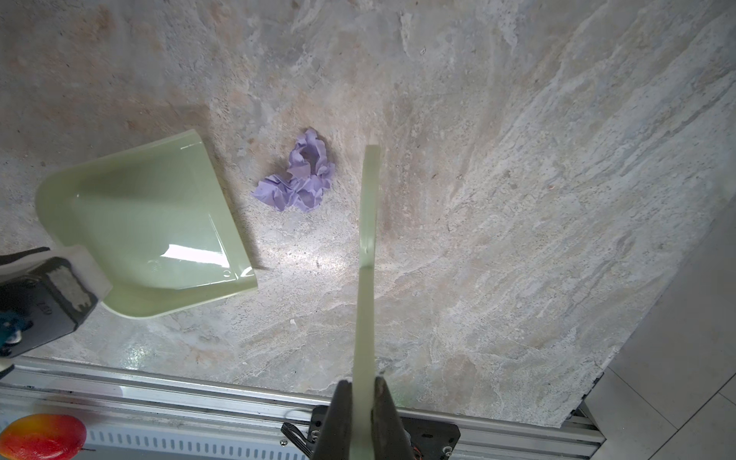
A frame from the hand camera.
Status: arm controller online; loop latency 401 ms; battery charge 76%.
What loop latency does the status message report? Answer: The reported loop latency is 401 ms.
Give the depth of the lavender paper scrap at pixel (x=298, y=177) relative to the camera. Answer: 217 mm
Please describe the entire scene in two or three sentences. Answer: A marbled grey and beige surface fills most of the view, with crumpled purple pieces lying between a pale green dustpan on the left and a long pale green implement held by a dark gripper. A second dark device is visible at the left edge, next to the dustpan. Metal rails run along the bottom, where a red and yellow object rests near a light-coloured perforated container, and pale tiles appear at the lower right.
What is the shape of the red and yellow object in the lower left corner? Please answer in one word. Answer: Oval
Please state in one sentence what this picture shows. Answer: The picture shows a robotic gripper holding a pale green tool over a stone-patterned surface, with crumpled purple material lying beside a green dustpan.
Now determine: the spot at (x=331, y=389) or the dustpan at pixel (x=147, y=227), which is farther from the camera? Answer: the spot at (x=331, y=389)
